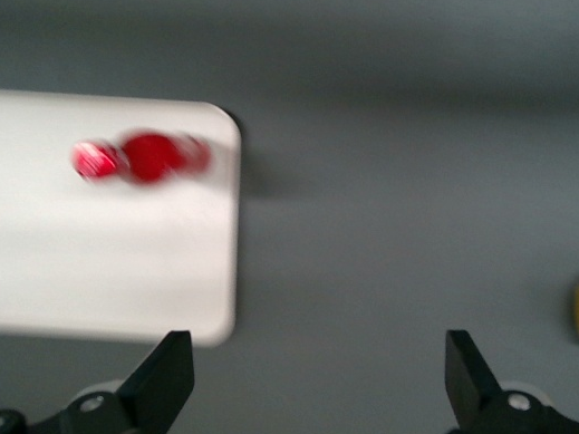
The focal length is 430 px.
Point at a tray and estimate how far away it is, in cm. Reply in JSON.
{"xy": [90, 270], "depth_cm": 48.5}
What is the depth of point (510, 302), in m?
0.492
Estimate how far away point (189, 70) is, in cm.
46.9
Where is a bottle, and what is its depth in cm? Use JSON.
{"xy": [147, 157], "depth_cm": 33.4}
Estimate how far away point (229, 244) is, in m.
0.483
